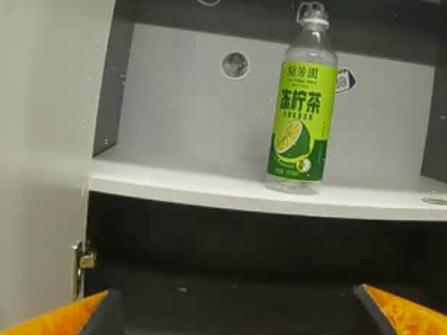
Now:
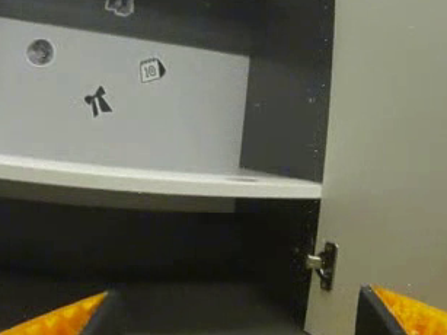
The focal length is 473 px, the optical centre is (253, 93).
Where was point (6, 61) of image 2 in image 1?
[202, 75]
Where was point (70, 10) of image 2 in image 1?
[261, 23]
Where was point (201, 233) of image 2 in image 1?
[380, 237]
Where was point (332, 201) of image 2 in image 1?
out of view
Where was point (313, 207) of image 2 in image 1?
out of view
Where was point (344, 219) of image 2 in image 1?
out of view
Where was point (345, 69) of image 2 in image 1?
out of view
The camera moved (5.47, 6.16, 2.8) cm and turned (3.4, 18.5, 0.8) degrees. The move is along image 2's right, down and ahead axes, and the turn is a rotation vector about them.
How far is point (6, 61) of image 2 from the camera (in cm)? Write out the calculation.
Same point in image 1: (202, 75)
Lens distortion: too large to triangulate
Depth ≈ 59.0 cm
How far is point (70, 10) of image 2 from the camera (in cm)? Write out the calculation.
Same point in image 1: (261, 23)
Lens distortion: too large to triangulate
Depth ≈ 63.1 cm
